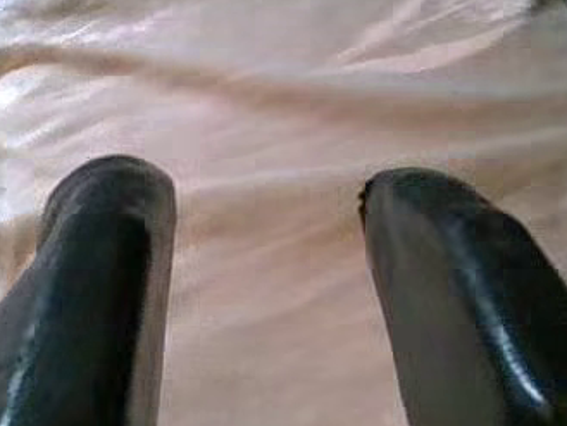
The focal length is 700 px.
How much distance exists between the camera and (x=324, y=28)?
0.39 meters

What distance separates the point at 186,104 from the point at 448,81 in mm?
136

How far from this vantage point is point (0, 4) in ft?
1.49

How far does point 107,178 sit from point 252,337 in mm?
188

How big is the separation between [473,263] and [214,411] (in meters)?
0.20

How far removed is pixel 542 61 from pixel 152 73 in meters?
0.21

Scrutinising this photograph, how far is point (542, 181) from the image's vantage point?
314 mm

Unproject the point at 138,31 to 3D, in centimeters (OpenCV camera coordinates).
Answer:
(-8.8, -11.0, 40.7)

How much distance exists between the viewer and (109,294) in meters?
0.07

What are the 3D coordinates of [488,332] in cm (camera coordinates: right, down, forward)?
(1.9, 1.1, 6.5)

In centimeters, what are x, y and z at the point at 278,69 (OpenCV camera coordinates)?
(-0.3, -7.7, 36.7)

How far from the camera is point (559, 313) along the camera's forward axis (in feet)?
0.22

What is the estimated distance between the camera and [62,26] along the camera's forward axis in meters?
0.43

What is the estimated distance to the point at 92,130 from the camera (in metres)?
0.36

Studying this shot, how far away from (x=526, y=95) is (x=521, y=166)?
46 mm

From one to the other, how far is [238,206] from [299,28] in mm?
136

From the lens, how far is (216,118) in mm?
348

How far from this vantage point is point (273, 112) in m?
0.34
